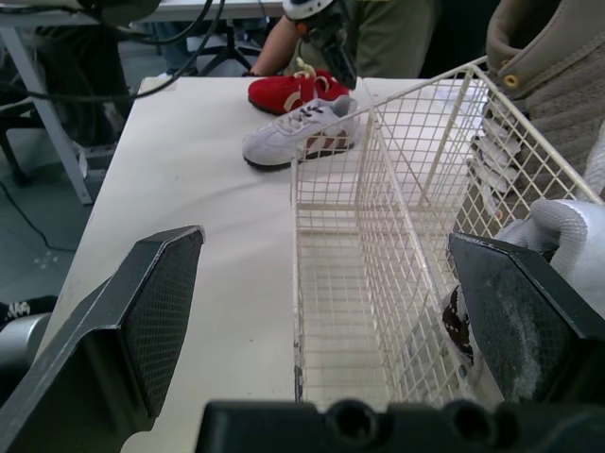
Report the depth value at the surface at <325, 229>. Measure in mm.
364 millimeters
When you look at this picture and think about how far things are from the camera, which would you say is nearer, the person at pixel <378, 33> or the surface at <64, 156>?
the person at pixel <378, 33>
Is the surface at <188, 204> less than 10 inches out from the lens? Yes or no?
no
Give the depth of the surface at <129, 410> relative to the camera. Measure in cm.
6.5 centimeters
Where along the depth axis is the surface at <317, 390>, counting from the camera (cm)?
25.3 centimeters
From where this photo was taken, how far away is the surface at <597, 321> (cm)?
6.0 centimeters
